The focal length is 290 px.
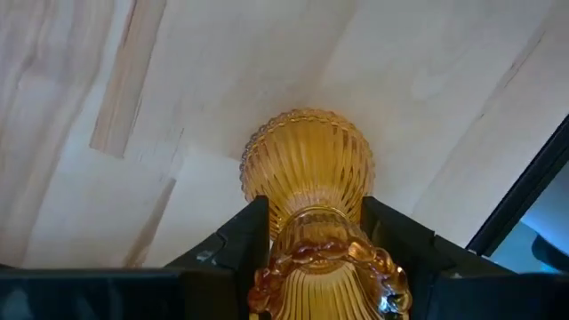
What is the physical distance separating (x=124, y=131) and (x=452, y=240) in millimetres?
208

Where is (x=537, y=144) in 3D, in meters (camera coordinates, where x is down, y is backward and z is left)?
(-0.011, -0.172, -0.152)

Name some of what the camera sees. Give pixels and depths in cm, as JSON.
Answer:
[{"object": "holder", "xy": [310, 204], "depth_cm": 9.8}]

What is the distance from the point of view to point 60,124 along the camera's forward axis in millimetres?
132

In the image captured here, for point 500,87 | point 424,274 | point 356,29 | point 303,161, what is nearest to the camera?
point 424,274

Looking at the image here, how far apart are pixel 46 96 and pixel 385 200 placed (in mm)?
180

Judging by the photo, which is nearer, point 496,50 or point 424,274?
point 424,274

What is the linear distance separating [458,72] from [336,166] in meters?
0.093

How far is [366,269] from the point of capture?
0.076 metres

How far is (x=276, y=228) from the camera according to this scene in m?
0.101

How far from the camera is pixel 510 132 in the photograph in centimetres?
16.7

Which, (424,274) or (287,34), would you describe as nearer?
(424,274)

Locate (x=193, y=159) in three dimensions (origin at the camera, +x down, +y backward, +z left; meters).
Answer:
(-0.001, -0.147, 0.047)

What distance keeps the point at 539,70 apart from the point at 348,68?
10.9 centimetres

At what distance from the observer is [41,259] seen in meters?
0.155

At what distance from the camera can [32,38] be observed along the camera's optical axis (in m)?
0.118

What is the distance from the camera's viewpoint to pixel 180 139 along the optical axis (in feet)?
0.465

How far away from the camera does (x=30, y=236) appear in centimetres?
14.9
